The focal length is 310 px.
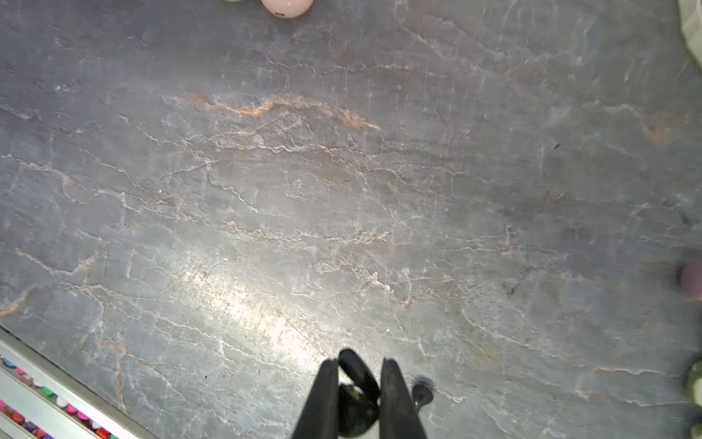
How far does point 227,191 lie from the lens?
26.9 cm

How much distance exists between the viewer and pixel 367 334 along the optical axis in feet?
0.848

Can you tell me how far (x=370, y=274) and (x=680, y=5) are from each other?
31.7cm

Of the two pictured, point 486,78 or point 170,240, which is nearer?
point 486,78

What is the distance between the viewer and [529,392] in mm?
249

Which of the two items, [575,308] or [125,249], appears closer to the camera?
[575,308]

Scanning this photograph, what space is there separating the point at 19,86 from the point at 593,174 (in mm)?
503

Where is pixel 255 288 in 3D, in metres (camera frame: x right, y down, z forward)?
(-0.079, 0.053, 0.266)

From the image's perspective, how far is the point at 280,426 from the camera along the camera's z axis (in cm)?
26.4

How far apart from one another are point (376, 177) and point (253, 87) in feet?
0.423

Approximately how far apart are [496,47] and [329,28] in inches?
5.53

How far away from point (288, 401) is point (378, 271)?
12.2 centimetres

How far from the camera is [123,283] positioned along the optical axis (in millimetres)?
275

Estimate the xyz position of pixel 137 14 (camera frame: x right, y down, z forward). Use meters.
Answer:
(-0.192, -0.173, 0.277)

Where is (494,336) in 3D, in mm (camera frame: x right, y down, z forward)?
(113, 85, 251)

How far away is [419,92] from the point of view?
0.840 feet

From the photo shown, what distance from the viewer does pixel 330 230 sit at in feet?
0.858

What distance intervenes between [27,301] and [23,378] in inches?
2.50

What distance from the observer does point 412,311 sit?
10.07 inches

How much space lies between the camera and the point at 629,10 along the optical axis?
9.55 inches
